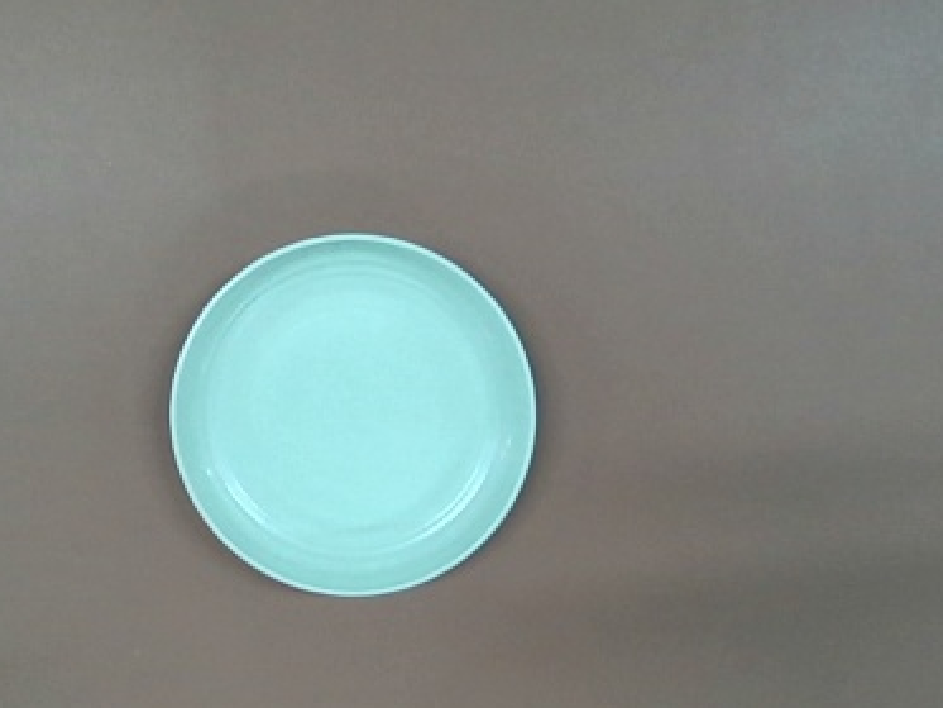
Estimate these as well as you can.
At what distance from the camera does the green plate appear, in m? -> ~0.55 m
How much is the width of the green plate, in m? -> ~0.20 m
